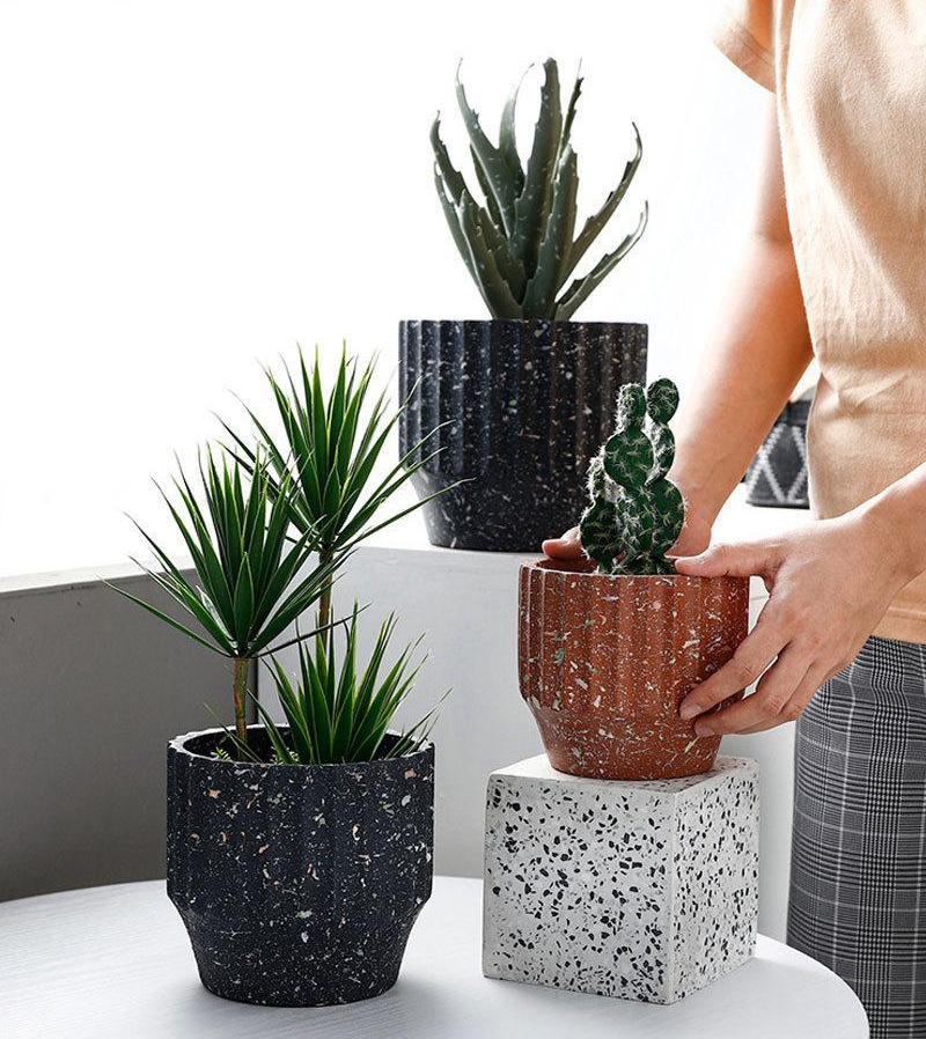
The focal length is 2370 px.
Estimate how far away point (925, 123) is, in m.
1.518
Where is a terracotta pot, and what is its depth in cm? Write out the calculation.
Pixel: (623, 664)
Edge pixels: (553, 766), (683, 576)
Apparent size = sqrt((683 - 553)^2 + (766 - 576)^2) = 230 px
True size: about 13.5 cm
Distance = focal length * true size / apparent size = 2370 * 13.5 / 230 = 139.1 cm
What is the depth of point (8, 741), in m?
1.769
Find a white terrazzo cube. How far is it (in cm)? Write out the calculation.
Pixel: (619, 879)
Edge pixels: (485, 889), (756, 870)
Apparent size = sqrt((756 - 485)^2 + (889 - 870)^2) = 272 px
True size: about 16.3 cm
Distance = focal length * true size / apparent size = 2370 * 16.3 / 272 = 142.0 cm
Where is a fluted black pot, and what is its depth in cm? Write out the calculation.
Pixel: (299, 869)
Edge pixels: (169, 827), (419, 908)
Apparent size = sqrt((419 - 169)^2 + (908 - 827)^2) = 263 px
True size: about 15.4 cm
Distance = focal length * true size / apparent size = 2370 * 15.4 / 263 = 138.8 cm
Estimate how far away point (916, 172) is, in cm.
152.8
